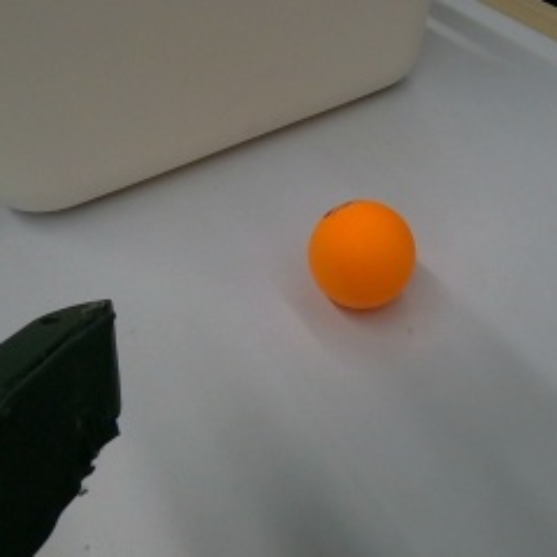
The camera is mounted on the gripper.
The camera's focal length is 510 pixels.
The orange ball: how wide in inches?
1.5
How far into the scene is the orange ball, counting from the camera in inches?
6.9
